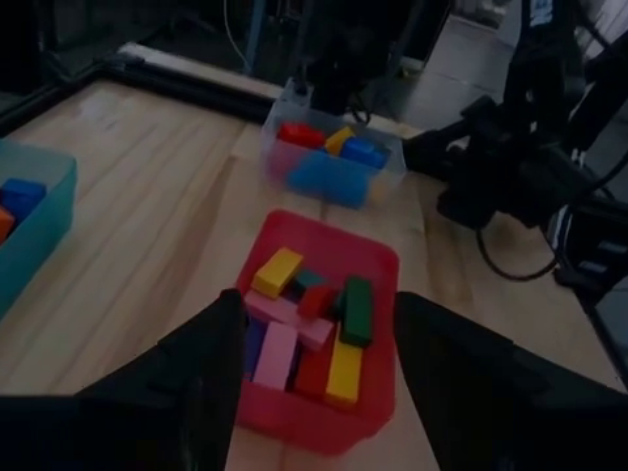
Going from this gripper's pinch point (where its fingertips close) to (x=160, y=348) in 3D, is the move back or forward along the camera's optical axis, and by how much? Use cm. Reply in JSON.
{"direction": "back", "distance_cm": 3.9}

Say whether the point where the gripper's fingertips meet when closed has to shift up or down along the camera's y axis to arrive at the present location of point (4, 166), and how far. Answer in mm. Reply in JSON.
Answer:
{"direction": "up", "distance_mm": 84}

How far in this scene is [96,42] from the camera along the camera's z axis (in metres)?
2.857

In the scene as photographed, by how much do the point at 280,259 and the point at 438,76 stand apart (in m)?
4.232

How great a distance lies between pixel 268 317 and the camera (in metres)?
0.342

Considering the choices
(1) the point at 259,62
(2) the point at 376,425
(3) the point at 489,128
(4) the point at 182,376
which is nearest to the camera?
(4) the point at 182,376

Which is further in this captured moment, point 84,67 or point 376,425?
point 84,67

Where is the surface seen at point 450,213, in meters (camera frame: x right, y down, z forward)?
(0.174, -0.027, 0.555)

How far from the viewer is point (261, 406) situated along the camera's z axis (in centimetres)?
26.6

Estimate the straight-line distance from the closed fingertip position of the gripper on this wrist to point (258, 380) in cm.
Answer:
21.3

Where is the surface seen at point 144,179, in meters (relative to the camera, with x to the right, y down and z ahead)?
(-0.199, -0.065, 0.484)

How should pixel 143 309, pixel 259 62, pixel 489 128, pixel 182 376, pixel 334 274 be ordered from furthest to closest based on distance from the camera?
pixel 259 62, pixel 489 128, pixel 334 274, pixel 143 309, pixel 182 376

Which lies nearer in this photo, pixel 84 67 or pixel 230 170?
pixel 230 170

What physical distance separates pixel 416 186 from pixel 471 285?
20.6 centimetres

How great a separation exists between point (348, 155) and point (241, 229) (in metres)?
0.182

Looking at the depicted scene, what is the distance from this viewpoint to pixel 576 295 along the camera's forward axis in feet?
1.806

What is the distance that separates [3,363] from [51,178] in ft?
0.571

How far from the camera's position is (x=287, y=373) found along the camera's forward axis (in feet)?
1.015

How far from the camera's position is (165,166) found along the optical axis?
514 millimetres

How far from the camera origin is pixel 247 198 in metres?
0.513

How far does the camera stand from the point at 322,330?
347 mm

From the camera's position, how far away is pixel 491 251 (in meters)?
0.569

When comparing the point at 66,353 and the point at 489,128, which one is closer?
the point at 66,353

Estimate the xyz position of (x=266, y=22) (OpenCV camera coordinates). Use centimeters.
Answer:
(-32.2, -142.1, 281.8)

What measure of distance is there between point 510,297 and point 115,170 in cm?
48.5

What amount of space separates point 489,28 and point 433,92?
2.457 m

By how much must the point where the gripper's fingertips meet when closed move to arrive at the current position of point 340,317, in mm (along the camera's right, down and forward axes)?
(20, 52, 264)
